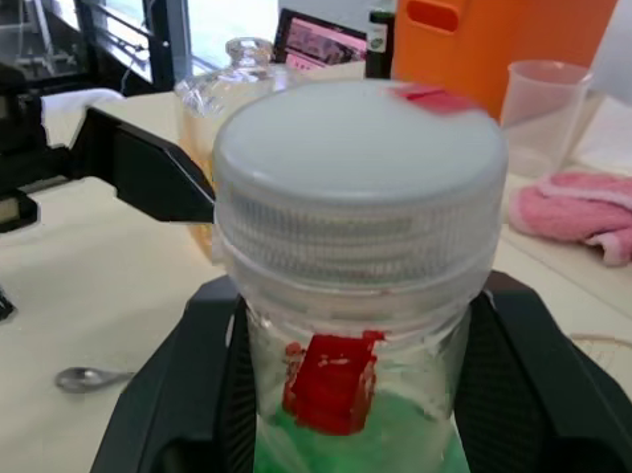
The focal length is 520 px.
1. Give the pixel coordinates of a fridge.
There isn't a fridge in this view.
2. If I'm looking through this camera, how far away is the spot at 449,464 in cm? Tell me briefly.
9.1 cm, roughly.
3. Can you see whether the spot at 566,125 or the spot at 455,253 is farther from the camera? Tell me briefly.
The spot at 566,125 is more distant.
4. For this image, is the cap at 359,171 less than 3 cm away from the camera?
No.
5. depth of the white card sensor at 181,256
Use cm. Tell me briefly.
I can't see the white card sensor here.
